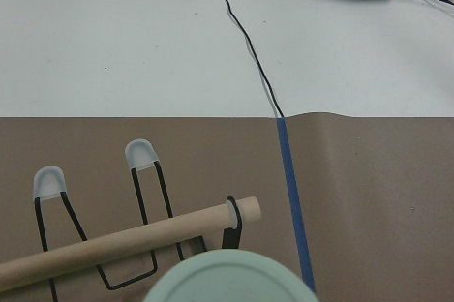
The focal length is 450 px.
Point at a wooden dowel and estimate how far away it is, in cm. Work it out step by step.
Pixel: (81, 256)
Edge pixels: (57, 248), (64, 274)
Size in the image = sqrt((64 - 57)^2 + (274 - 248)^2) = 27 px
Real size: about 1.4 cm
Distance = focal length * real size / size in the image = 450 * 1.4 / 27 = 23.3 cm
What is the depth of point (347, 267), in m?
0.418
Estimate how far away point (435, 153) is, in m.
0.503
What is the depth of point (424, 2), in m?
0.853
